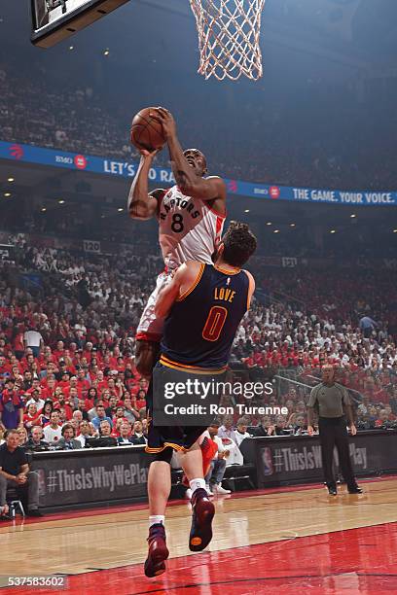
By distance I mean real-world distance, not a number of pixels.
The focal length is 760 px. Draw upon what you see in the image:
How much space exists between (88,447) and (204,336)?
620cm

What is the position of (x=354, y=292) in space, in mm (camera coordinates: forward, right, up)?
(28641, 5874, 201)

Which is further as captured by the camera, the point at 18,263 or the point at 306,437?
the point at 18,263

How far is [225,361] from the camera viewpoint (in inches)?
190

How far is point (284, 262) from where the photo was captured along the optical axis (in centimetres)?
2902

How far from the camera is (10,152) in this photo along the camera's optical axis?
21.7 metres

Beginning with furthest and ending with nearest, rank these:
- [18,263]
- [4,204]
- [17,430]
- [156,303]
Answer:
[4,204] → [18,263] → [17,430] → [156,303]

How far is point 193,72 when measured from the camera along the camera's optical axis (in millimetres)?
31531

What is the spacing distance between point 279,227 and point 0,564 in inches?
1033

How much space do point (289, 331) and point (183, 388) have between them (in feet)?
59.3

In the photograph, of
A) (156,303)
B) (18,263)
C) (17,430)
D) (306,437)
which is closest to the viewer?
(156,303)

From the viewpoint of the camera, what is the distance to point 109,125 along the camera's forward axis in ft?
89.4

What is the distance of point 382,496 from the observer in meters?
9.54

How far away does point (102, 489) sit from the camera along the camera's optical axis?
9.83 meters

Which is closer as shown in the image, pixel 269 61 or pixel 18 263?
pixel 18 263

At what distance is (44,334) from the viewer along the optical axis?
54.5 feet

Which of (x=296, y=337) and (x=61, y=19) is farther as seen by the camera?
(x=296, y=337)

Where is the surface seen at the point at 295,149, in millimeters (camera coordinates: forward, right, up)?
(32156, 4088, 6266)

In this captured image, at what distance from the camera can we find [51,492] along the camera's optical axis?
365 inches

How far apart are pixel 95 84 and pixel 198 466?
26652 mm

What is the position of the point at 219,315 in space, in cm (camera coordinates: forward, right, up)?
(460, 13, -11)

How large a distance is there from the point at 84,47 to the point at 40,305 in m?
14.2

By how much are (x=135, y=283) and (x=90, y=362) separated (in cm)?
685
